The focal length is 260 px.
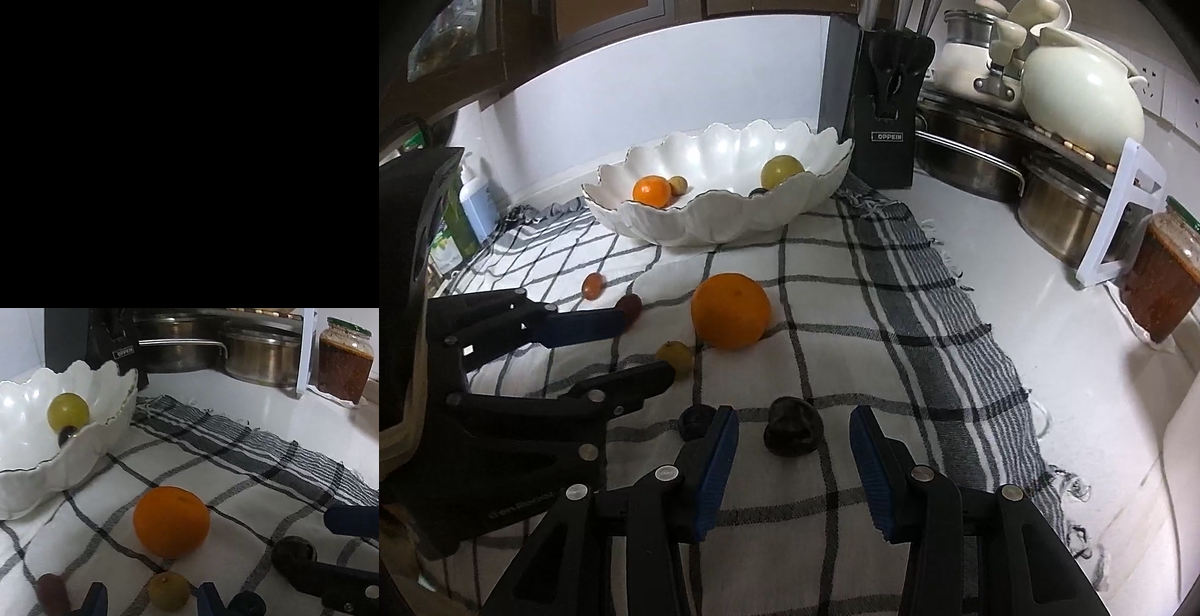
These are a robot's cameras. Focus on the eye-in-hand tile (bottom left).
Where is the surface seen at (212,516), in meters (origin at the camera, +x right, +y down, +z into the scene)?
(0.016, 0.037, 0.177)

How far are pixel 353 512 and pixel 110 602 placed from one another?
0.15m

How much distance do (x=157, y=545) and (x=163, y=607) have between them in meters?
0.04

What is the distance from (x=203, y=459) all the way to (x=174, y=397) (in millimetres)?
154

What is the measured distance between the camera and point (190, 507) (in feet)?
0.48

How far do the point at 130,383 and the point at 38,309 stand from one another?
0.31 meters

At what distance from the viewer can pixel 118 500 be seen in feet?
0.64

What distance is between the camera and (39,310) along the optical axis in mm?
359

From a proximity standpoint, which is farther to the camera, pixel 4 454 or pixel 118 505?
pixel 4 454

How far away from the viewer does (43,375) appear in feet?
1.03

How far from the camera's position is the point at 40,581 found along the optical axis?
4.84 inches

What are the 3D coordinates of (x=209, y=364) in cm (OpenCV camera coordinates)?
(4.3, -19.3, 48.9)

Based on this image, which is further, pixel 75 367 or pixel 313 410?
pixel 313 410

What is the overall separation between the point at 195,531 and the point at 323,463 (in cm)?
16.0

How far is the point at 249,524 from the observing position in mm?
176

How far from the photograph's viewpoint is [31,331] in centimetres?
36.3

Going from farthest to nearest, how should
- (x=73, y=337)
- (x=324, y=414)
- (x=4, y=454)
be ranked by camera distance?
1. (x=324, y=414)
2. (x=73, y=337)
3. (x=4, y=454)

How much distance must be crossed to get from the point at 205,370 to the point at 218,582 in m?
0.42

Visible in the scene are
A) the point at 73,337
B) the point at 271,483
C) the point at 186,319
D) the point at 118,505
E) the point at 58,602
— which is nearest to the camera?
the point at 58,602

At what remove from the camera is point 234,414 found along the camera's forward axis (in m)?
0.32

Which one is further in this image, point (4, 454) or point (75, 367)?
point (75, 367)

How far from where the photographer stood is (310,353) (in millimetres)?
329

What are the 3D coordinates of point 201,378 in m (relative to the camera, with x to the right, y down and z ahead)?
(0.024, -0.145, 0.440)
